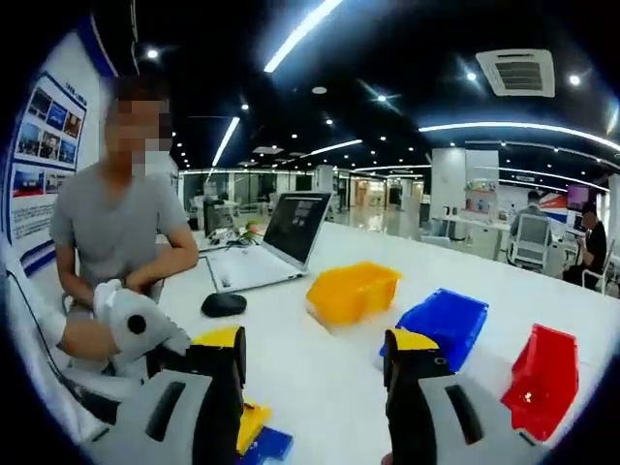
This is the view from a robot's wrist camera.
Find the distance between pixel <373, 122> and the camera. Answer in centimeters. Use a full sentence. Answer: The distance from the camera to pixel <373, 122> comes out to 360 centimeters.
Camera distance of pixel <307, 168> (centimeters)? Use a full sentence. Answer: The distance from the camera to pixel <307, 168> is 503 centimeters.
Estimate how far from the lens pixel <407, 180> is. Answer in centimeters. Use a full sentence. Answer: The distance between the lens and pixel <407, 180> is 464 centimeters.
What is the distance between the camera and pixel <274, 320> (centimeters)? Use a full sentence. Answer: Relative to the camera, pixel <274, 320> sits at a depth of 37 centimeters.
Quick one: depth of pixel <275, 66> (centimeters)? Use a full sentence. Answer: Measured from the camera, pixel <275, 66> is 181 centimeters away.
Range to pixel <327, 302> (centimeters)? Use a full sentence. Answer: The z-distance from the camera to pixel <327, 302> is 37 centimeters.
